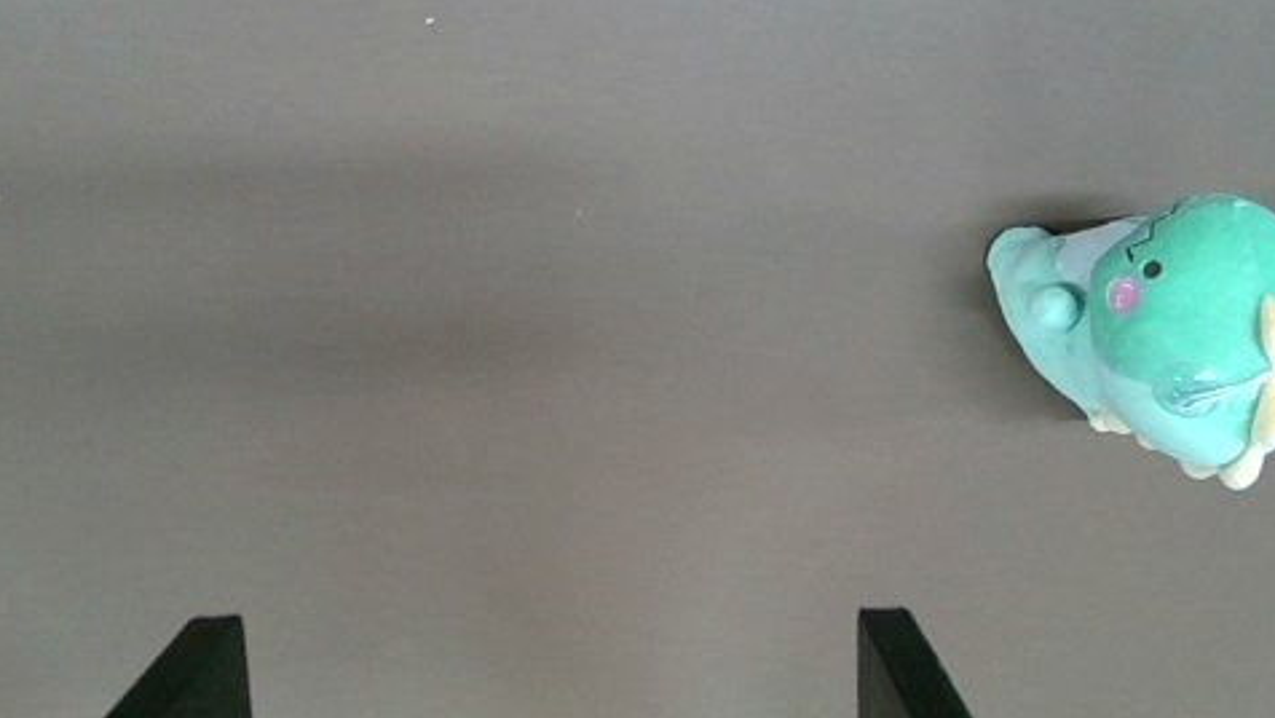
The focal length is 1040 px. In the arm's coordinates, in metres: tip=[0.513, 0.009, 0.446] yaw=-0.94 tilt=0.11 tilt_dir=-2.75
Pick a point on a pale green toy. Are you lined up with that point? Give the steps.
Pale green toy: at (1185, 322)
Going straight down, the gripper lands at: (614, 186)
Offset right in the picture ≈ 0.250 m
Offset up in the picture ≈ -0.036 m
Picture right, in the arm's axes = (cos(yaw), sin(yaw)) = (cos(-0.94), sin(-0.94)) = (0.590, -0.808)
Picture up, in the arm's axes = (-sin(yaw), cos(yaw)) = (0.808, 0.590)
Move = offset right · picture right + offset up · picture up = 0.250 · (0.590, -0.808) + (-0.036) · (0.808, 0.590) = (0.118, -0.223) m
Target = tip + move = (0.513, 0.009) + (0.118, -0.223) = (0.631, -0.214) m
Distance to move = √(0.118² + (-0.223)²) = 0.252 m
Lined up (within 0.02 m)? 0.252 ≥ 0.02, so no
